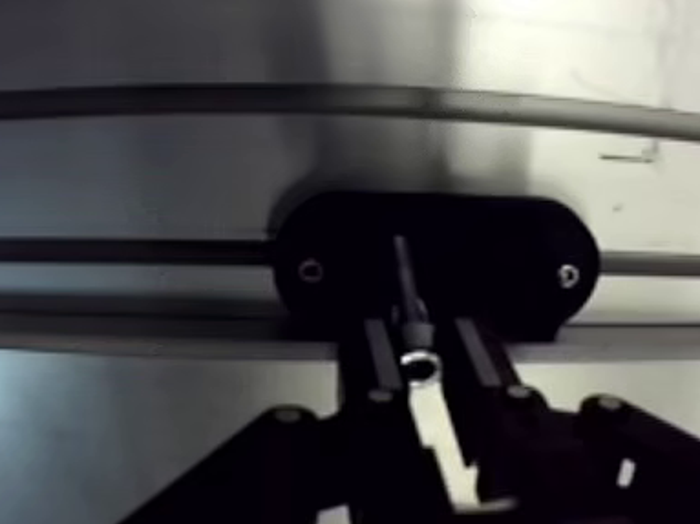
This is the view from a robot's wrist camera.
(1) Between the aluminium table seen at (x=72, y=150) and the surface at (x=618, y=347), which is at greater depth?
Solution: The surface at (x=618, y=347)
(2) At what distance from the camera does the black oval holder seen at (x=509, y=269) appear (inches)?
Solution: 8.3 in
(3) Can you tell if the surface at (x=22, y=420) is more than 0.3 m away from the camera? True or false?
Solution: False
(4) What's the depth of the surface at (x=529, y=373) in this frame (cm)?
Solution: 22.7 cm
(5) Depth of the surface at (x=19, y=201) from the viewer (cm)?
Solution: 20.5 cm
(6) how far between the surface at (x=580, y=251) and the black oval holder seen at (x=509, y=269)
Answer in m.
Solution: 0.025 m
